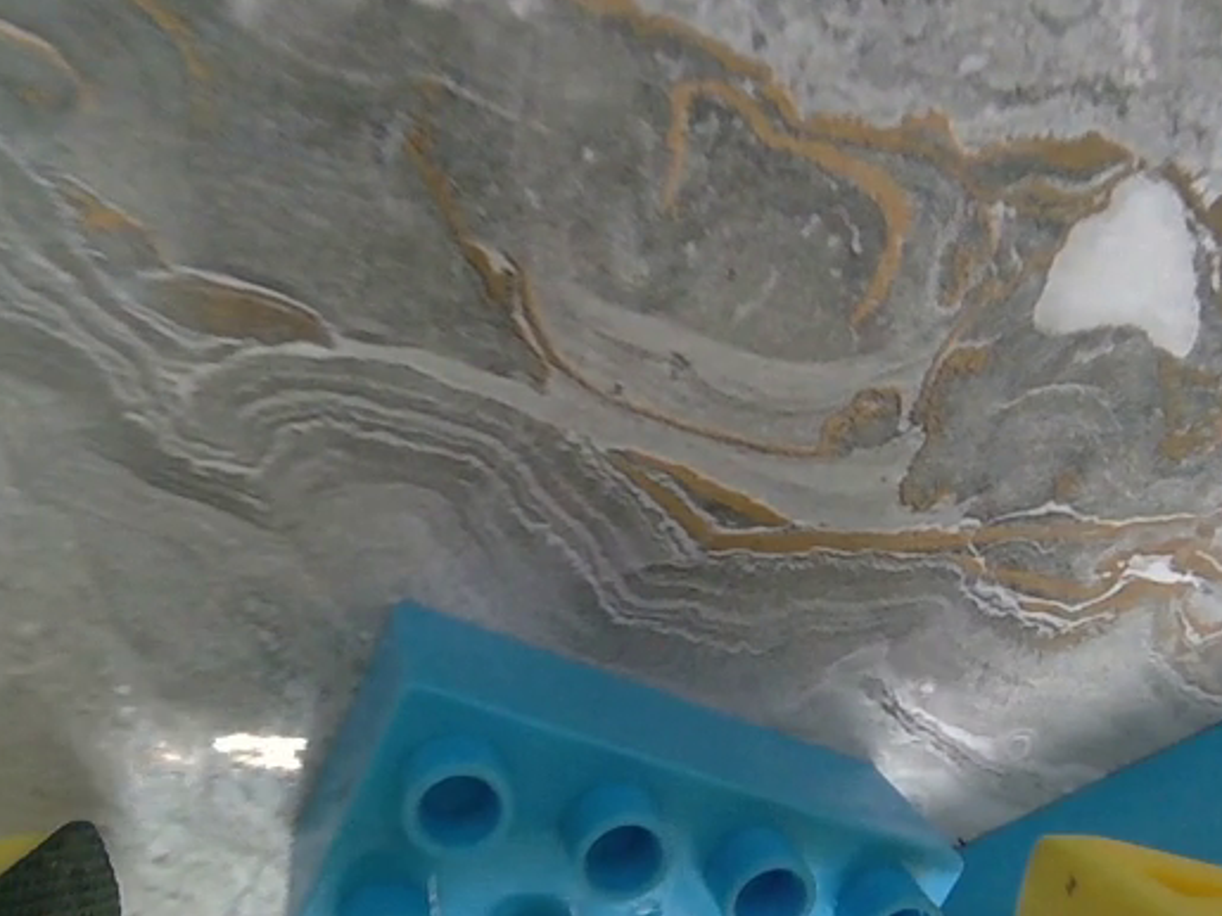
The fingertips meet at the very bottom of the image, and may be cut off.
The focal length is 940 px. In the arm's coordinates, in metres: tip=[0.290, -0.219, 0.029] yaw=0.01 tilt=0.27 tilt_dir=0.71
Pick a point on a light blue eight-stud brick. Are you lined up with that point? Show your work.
Light blue eight-stud brick: at (627, 869)
Spot straight below the gripper: (556, 888)
Gap right in the image ~ 0.005 m
Gap up in the image ~ 0.006 m
Image right, in the arm's axes = (cos(yaw), sin(yaw)) = (cos(0.01), sin(0.01)) = (1.000, 0.010)
Image up, in the arm's axes = (-sin(yaw), cos(yaw)) = (-0.010, 1.000)
Move = gap right * image right + gap up * image up = 0.005 * (1.000, 0.010) + 0.006 * (-0.010, 1.000) = (0.005, 0.006) m
Target = tip + move = (0.290, -0.219) + (0.005, 0.006) = (0.295, -0.213) m
Length of the move = sqrt(0.005**2 + 0.006**2) = 0.008 m
Lined up (within 0.02 m)? 0.008 < 0.02, so yes
